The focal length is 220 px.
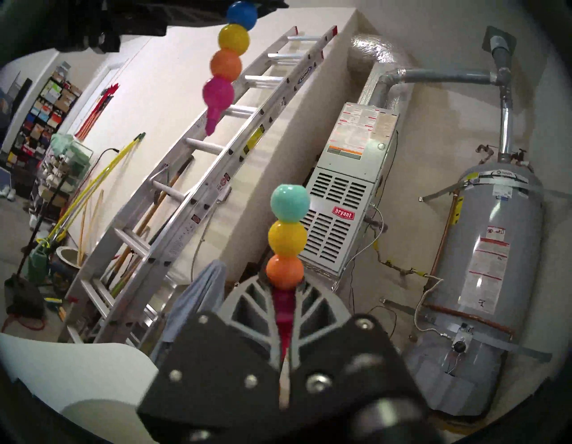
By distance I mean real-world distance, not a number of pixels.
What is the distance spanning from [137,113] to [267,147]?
165.3 centimetres

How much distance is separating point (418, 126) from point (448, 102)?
1.558 ft

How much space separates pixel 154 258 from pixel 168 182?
0.491m

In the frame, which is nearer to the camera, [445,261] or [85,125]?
[445,261]

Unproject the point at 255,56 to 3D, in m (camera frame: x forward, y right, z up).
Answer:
(1.703, -0.227, 1.360)

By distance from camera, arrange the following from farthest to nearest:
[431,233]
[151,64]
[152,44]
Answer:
[152,44]
[151,64]
[431,233]

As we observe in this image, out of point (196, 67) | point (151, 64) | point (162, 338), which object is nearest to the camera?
point (162, 338)

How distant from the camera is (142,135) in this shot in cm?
183.6

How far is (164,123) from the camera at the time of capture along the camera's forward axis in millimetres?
1785

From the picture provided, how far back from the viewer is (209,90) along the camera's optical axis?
106 millimetres

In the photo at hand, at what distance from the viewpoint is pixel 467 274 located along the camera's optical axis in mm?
1022

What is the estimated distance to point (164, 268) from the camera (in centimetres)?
91.3

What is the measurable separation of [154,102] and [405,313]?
283.9 cm

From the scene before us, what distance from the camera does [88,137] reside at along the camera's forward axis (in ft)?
7.379

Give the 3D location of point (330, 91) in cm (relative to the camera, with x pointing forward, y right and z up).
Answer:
(173.6, 39.9, 105.0)

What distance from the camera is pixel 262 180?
133.9 cm

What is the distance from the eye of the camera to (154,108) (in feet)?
6.298

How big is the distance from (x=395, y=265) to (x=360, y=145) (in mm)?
977

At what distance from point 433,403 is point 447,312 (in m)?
0.459

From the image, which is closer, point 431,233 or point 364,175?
point 364,175

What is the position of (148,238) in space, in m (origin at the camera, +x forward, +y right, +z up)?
(1.452, -0.944, -0.146)

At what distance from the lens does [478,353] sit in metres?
0.802

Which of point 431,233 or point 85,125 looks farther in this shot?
point 85,125
